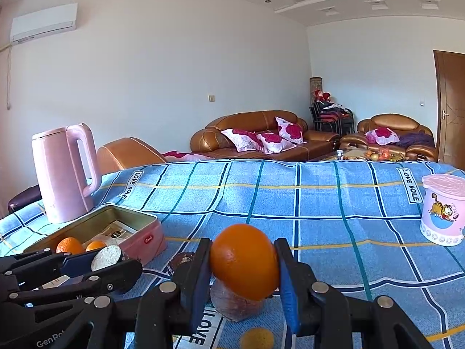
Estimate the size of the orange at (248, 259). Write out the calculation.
Physical size ≈ 3.1 cm
Opposite edges: (225, 286), (268, 238)
Size in the image = √((268 - 225)² + (286 - 238)²) = 64 px
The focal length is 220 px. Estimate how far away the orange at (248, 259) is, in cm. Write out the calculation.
Distance = focal length × physical size / size in the image = 220 × 3.1 / 64 = 10.7 cm
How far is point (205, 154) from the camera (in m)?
2.360
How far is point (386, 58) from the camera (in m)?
2.864
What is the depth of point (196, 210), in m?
0.400
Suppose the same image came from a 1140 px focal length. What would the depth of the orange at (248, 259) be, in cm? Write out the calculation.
Distance = focal length × physical size / size in the image = 1140 × 3.1 / 64 = 55.2 cm
